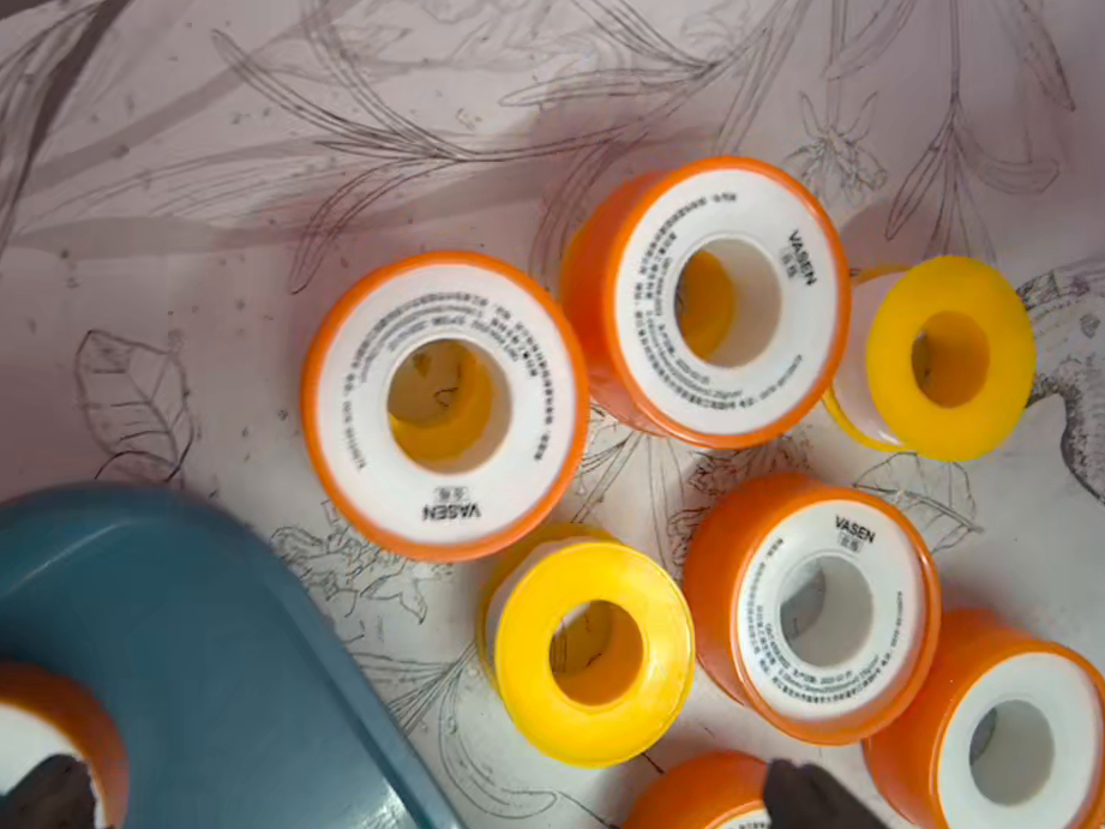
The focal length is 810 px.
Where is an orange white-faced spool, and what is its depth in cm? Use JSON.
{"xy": [743, 256], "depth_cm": 21.7}
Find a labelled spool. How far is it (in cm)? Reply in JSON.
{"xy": [446, 376], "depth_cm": 22.1}
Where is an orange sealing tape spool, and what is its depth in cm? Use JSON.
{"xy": [806, 570], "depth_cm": 24.2}
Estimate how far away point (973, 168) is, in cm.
27.1
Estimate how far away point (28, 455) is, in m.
0.220
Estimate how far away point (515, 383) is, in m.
0.198
